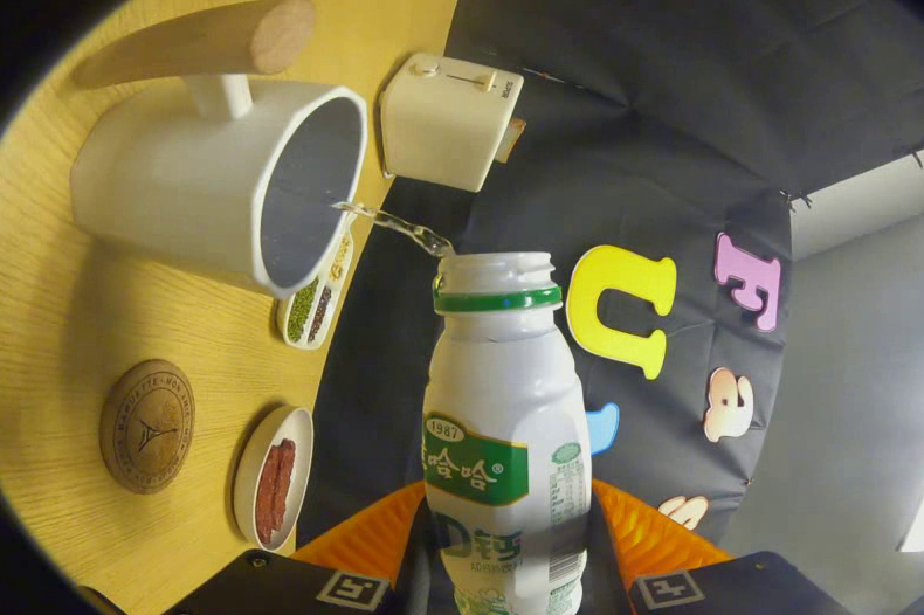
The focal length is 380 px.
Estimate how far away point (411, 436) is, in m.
0.758
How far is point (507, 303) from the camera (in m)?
0.096
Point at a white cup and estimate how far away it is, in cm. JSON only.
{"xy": [219, 161], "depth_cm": 6.8}
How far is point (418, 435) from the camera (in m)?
0.763
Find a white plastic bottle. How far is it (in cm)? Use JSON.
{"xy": [504, 444], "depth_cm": 9.3}
